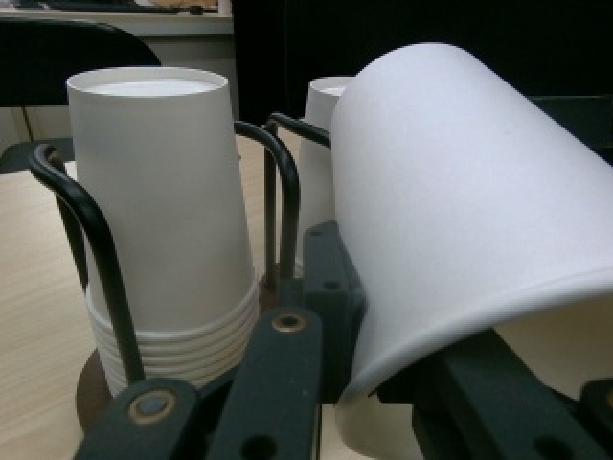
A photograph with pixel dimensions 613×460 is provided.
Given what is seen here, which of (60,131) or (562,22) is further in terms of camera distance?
(60,131)

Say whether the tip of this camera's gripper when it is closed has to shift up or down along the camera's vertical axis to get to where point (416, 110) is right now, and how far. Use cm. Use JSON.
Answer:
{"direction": "up", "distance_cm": 3.4}

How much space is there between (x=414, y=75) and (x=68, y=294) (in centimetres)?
26.6

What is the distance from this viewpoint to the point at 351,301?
0.252 feet

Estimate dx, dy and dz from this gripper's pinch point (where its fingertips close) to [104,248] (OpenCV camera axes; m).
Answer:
(-0.072, -0.002, 0.013)

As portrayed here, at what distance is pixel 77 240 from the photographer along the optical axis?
18.2 centimetres

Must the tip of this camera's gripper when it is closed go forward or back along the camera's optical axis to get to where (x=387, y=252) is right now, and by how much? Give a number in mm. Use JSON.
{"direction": "back", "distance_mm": 35}

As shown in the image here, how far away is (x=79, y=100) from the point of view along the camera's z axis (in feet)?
0.426

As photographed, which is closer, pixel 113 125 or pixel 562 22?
pixel 113 125

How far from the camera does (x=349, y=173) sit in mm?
104

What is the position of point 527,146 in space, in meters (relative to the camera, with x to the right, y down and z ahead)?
(0.041, -0.015, 0.076)

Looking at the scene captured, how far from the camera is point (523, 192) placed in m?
0.068

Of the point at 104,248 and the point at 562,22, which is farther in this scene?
the point at 562,22

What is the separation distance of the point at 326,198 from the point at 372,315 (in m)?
0.132

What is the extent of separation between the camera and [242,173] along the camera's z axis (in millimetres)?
470

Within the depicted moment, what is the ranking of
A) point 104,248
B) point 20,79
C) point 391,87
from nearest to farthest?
point 391,87 → point 104,248 → point 20,79

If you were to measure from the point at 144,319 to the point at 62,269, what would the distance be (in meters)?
0.181

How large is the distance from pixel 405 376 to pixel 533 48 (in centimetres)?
112.3

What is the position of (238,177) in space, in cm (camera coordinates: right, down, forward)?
(-2.7, -2.1, 16.8)

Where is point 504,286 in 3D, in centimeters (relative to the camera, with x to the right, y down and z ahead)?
(2.8, 0.8, 5.9)

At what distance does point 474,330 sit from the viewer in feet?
0.199

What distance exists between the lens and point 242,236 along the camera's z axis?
0.175 metres

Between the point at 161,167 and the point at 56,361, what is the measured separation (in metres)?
0.157

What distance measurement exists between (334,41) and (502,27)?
1.568 feet

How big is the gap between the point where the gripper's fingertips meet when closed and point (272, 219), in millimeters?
144

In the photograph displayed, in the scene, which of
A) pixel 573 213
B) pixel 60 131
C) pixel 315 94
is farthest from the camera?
pixel 60 131

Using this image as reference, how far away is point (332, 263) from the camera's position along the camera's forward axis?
84 mm
